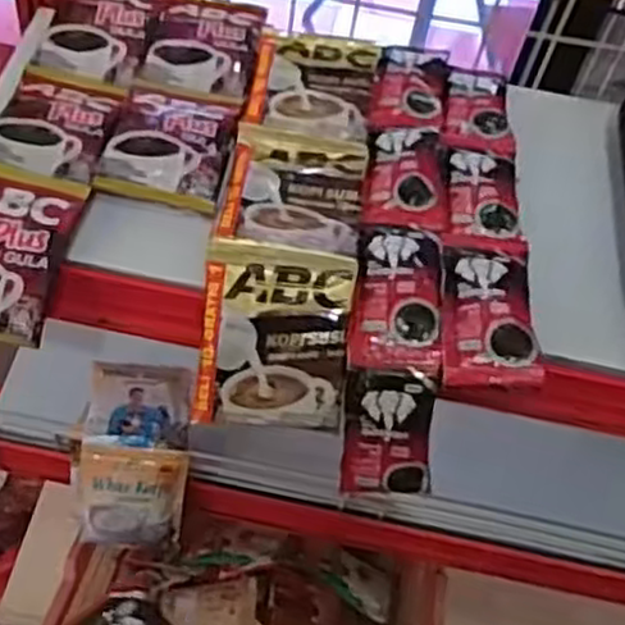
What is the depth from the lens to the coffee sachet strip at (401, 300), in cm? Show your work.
Opposite edges: (409, 52), (390, 494)
Actual size parallel to the image plane: about 29.0 cm
Size in the image = sqrt((409 - 390)^2 + (494 - 52)^2) = 442 px
Focal length: about 880 px
Distance from the camera = focal length * actual size / size in the image = 880 * 29.0 / 442 = 57.7 cm
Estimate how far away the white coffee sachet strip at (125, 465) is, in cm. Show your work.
Opposite edges: (138, 365), (125, 546)
Actual size parallel to the image plane: about 15.1 cm
Size in the image = sqrt((138 - 125)^2 + (546 - 365)^2) = 181 px
Distance from the camera = focal length * actual size / size in the image = 880 * 15.1 / 181 = 73.4 cm
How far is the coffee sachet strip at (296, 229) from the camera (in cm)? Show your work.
Opposite edges: (306, 35), (262, 426)
Actual size parallel to the image plane: about 25.0 cm
Size in the image = sqrt((306 - 262)^2 + (426 - 35)^2) = 393 px
Distance from the camera = focal length * actual size / size in the image = 880 * 25.0 / 393 = 56.0 cm
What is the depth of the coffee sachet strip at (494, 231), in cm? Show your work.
Opposite edges: (490, 76), (490, 388)
Actual size parallel to the image plane: about 19.4 cm
Size in the image = 388 - 76 = 312 px
Distance from the camera = focal length * actual size / size in the image = 880 * 19.4 / 312 = 54.7 cm
